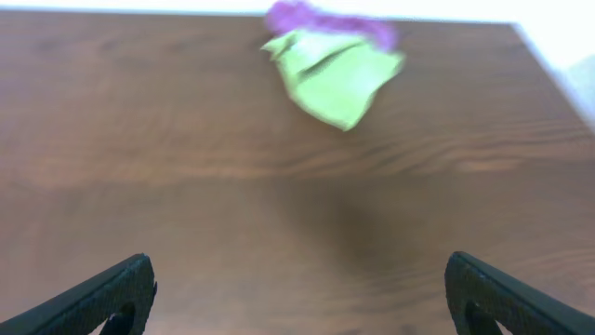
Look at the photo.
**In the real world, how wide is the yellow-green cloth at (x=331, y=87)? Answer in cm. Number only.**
11.7

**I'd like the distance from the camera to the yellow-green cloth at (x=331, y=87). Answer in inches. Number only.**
17.0

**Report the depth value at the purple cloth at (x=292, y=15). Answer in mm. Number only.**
502

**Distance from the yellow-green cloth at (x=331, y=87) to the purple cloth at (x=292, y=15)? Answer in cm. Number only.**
16.6

